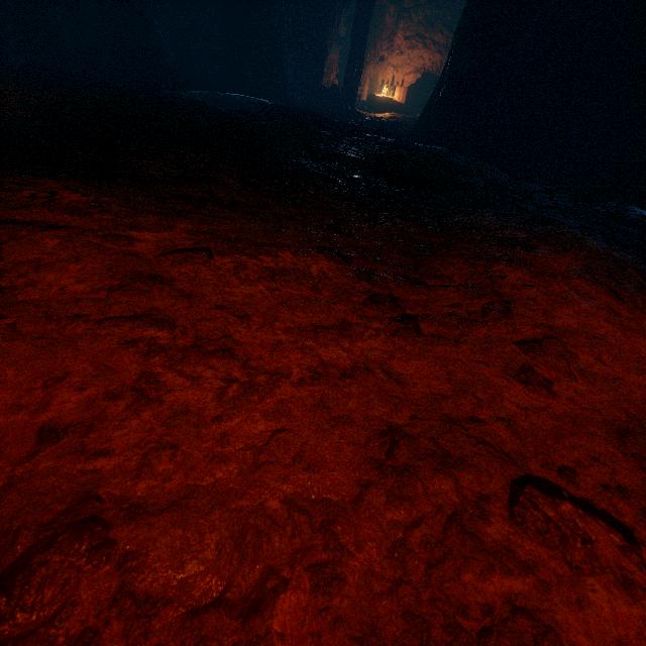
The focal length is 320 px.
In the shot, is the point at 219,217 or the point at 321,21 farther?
the point at 321,21

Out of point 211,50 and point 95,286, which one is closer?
point 95,286

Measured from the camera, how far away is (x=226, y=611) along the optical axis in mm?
565

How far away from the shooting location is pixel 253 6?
788 cm

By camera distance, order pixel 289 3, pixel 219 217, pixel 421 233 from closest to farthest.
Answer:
pixel 219 217 → pixel 421 233 → pixel 289 3

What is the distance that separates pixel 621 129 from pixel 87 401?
7.95 metres

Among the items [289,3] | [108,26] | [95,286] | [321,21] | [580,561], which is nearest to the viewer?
[580,561]

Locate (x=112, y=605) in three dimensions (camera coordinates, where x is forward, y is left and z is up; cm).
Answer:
(55, 36, -48)

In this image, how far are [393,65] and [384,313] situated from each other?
18.1m

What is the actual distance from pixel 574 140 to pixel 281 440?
7.64m

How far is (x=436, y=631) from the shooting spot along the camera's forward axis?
22.6 inches

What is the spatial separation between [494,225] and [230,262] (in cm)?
209

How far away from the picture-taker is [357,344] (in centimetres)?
119

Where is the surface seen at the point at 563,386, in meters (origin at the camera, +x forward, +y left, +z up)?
(1.21, -0.90, -0.24)

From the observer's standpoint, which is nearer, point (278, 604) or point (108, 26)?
point (278, 604)

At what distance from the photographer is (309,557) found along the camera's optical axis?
2.05 ft

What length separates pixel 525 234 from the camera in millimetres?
2330

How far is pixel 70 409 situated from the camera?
0.80m

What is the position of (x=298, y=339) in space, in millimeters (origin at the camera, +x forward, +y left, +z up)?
(1124, 86, -58)

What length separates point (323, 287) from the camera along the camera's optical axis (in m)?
1.44

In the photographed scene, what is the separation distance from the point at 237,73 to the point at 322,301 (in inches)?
396

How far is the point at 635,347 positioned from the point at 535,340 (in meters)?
0.42

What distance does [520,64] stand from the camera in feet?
18.9
